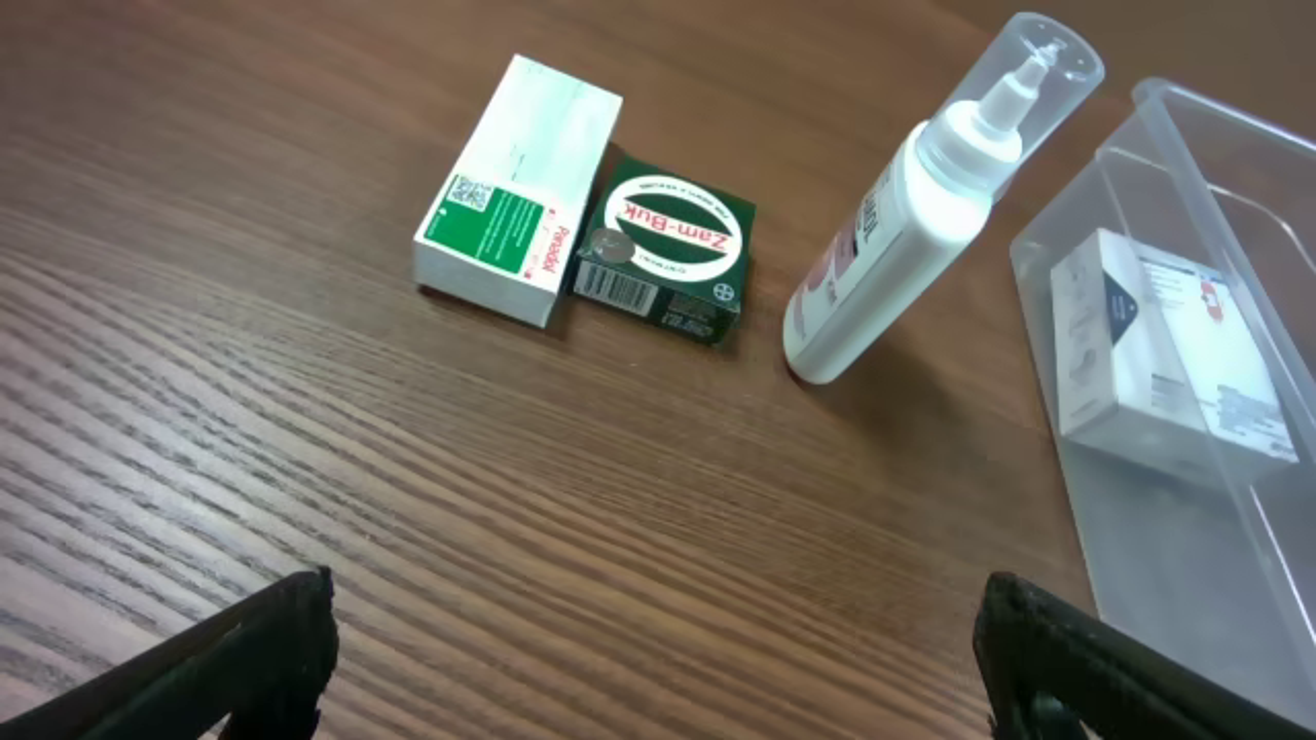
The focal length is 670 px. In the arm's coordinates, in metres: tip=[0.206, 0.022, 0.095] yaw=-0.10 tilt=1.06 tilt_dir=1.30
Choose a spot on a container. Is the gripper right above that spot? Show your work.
Container: pixel (1234, 597)
Spot straight below the gripper: (535, 701)
Offset right in the image ≈ 0.202 m
Offset up in the image ≈ 0.030 m
Image right, in the arm's axes = (cos(yaw), sin(yaw)) = (cos(-0.10), sin(-0.10)) = (0.995, -0.100)
Image up, in the arm's axes = (-sin(yaw), cos(yaw)) = (0.100, 0.995)
Move = offset right × image right + offset up × image up = 0.202 × (0.995, -0.100) + 0.030 × (0.100, 0.995) = (0.204, 0.010) m
New position = tip + move = (0.206, 0.022) + (0.204, 0.010) = (0.410, 0.032) m
Length of the move = √(0.204² + 0.010²) = 0.204 m
Lined up (within 0.02 m)? 0.204 ≥ 0.02, so no
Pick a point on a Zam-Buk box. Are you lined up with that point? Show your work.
Zam-Buk box: pixel (663, 260)
Spot straight below the gripper: (535, 701)
Offset right in the image ≈ 0.028 m
Offset up in the image ≈ 0.150 m
Image right, in the arm's axes = (cos(yaw), sin(yaw)) = (cos(-0.10), sin(-0.10)) = (0.995, -0.100)
Image up, in the arm's axes = (-sin(yaw), cos(yaw)) = (0.100, 0.995)
Move = offset right × image right + offset up × image up = 0.028 × (0.995, -0.100) + 0.150 × (0.100, 0.995) = (0.043, 0.146) m
New position = tip + move = (0.206, 0.022) + (0.043, 0.146) = (0.249, 0.168) m
Length of the move = √(0.043² + 0.146²) = 0.152 m
Lined up (within 0.02 m)? 0.152 ≥ 0.02, so no
